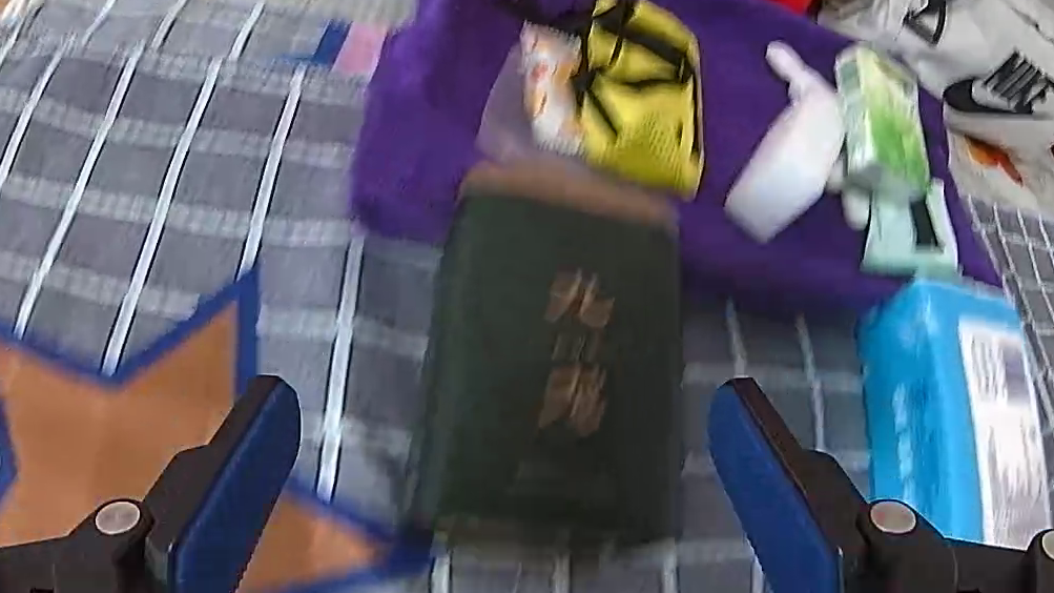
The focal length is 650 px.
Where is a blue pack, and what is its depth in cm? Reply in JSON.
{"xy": [952, 412], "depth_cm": 21.9}
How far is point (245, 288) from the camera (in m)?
0.23
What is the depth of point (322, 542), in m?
0.19
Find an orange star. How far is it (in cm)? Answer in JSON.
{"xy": [115, 412], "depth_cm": 19.2}
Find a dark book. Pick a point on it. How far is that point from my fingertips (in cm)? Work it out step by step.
Where the fingertips would meet: pixel (504, 385), depth ~ 13.1 cm
Dark book: pixel (553, 370), depth ~ 18.3 cm
Forward = object depth - fingertip depth = 18.3 - 13.1 = 5.2 cm
Right of the fingertips ~ 1.4 cm
Down from the fingertips ~ 1.0 cm
Straight-line distance = sqrt(forward**2 + right**2 + down**2) = sqrt(5.2**2 + 1.4**2 + 1.0**2) = 5.5 cm
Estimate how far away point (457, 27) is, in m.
0.30
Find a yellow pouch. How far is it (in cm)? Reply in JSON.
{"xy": [647, 91], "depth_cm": 31.5}
